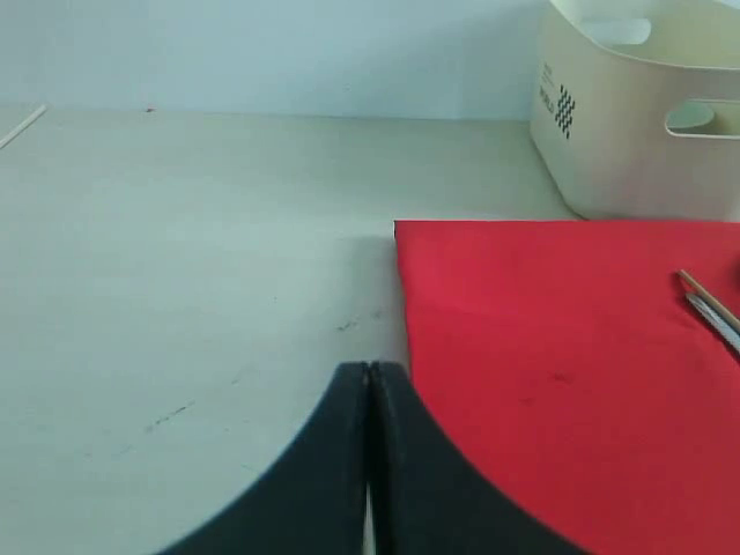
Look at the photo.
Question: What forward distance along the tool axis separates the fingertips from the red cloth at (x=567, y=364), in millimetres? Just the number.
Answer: 197

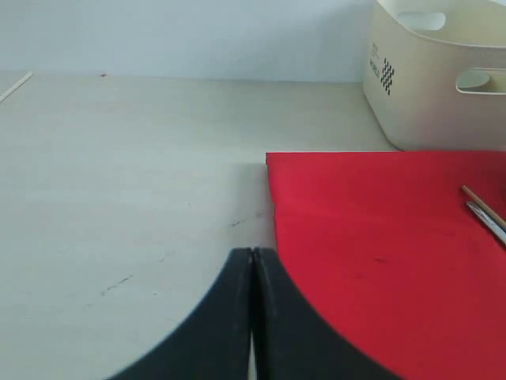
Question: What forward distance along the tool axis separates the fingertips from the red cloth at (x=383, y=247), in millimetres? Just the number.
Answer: 201

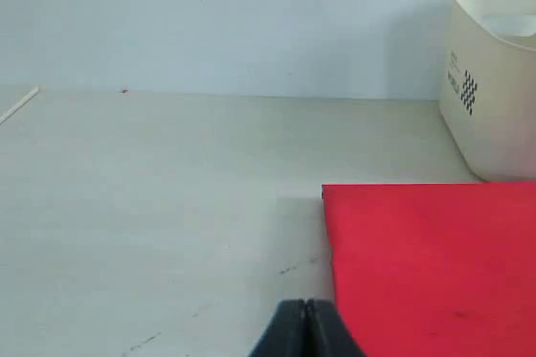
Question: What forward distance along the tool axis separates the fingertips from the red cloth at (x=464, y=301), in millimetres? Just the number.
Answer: 198

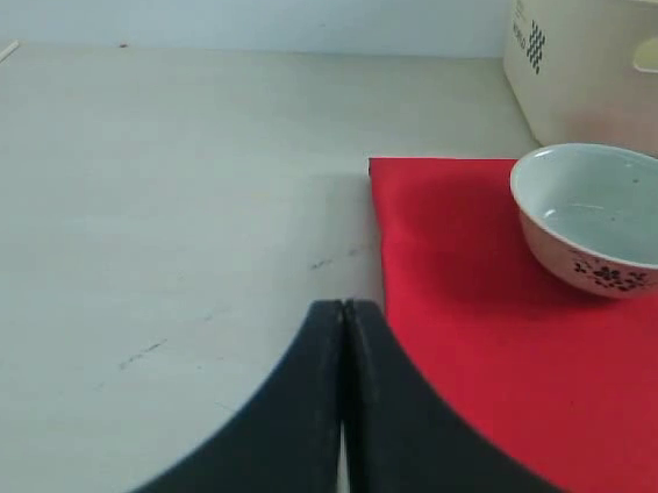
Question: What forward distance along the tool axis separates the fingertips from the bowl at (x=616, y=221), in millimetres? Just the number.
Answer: 259

